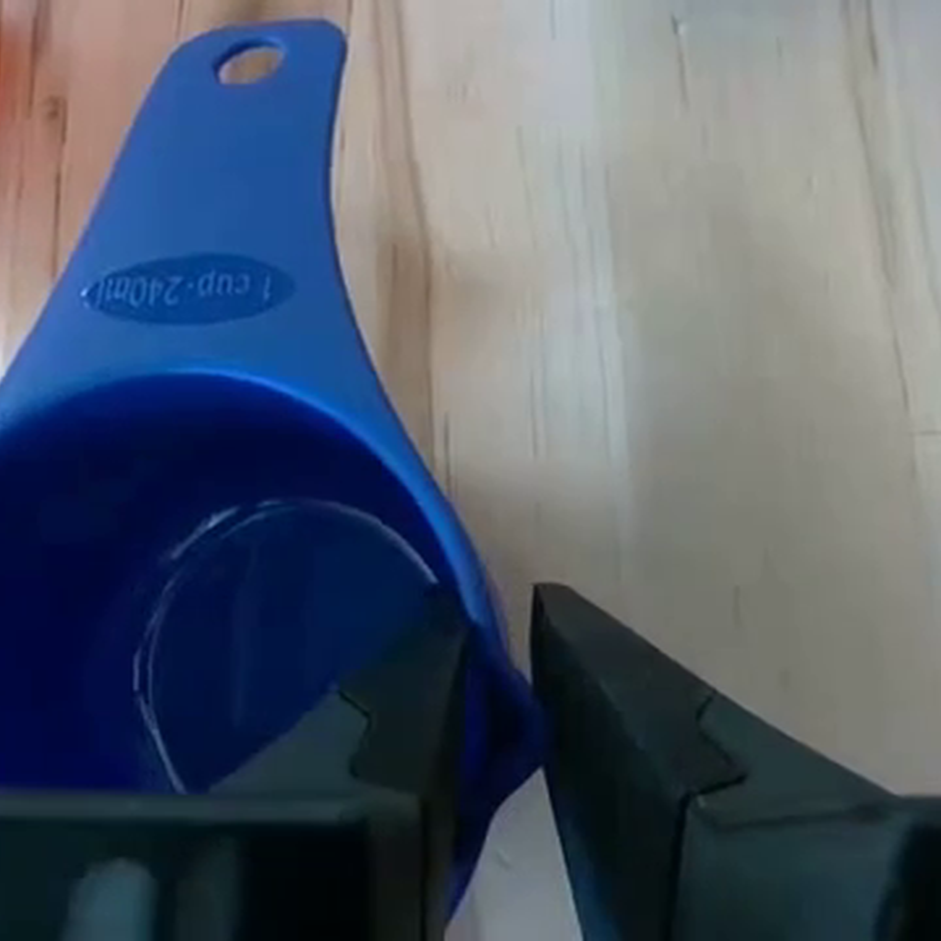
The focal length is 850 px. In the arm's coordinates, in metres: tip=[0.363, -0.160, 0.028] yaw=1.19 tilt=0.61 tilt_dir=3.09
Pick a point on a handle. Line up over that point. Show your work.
Handle: at (215, 181)
Going straight down, the gripper lands at: (537, 636)
Error right in the image ~ -0.039 m
Error up in the image ~ 0.063 m
Image right, in the arm's axes = (cos(yaw), sin(yaw)) = (cos(1.19), sin(1.19)) = (0.372, 0.928)
Image up, in the arm's axes = (-sin(yaw), cos(yaw)) = (-0.928, 0.372)
Move = error right * image right + error up * image up = -0.039 * (0.372, 0.928) + 0.063 * (-0.928, 0.372) = (-0.073, -0.013) m
Target = tip + move = (0.363, -0.160) + (-0.073, -0.013) = (0.290, -0.173) m
Distance to move = sqrt((-0.073)**2 + (-0.013)**2) = 0.074 m
Lined up already (within 0.02 m)? 0.074 >= 0.02, so no
